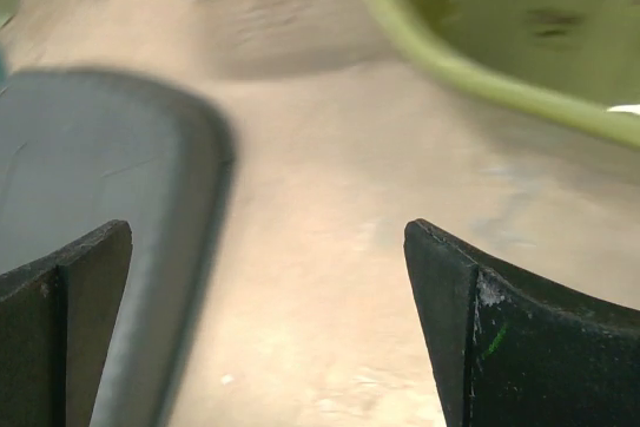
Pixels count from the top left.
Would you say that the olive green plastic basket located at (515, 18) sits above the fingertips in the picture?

yes

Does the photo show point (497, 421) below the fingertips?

yes

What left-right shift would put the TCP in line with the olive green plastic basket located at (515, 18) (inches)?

right by 6.1

